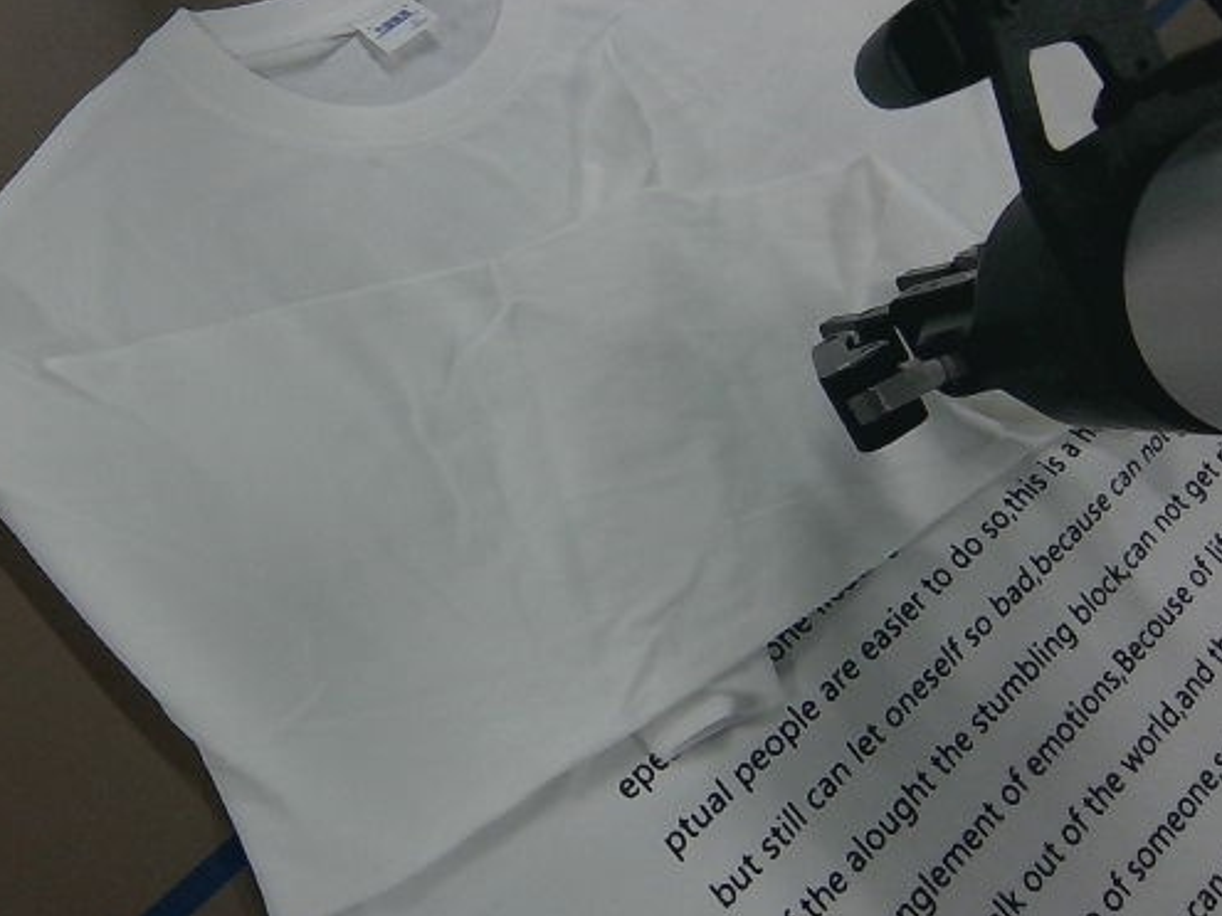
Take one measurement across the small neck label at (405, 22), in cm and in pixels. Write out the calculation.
Real size ≈ 3.1 cm
Endpoints: (368, 41), (428, 11)
Size in pixels = √((428 - 368)² + (41 - 11)²) = 67 px
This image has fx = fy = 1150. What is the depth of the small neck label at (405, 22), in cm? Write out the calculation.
Distance from the camera = focal length × real size / size in pixels = 1150 × 3.1 / 67 = 53.2 cm
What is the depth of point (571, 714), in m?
0.39
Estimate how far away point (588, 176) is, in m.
0.48
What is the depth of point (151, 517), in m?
0.41
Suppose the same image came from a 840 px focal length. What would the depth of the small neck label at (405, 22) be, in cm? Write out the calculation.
Distance from the camera = focal length × real size / size in pixels = 840 × 3.1 / 67 = 38.9 cm
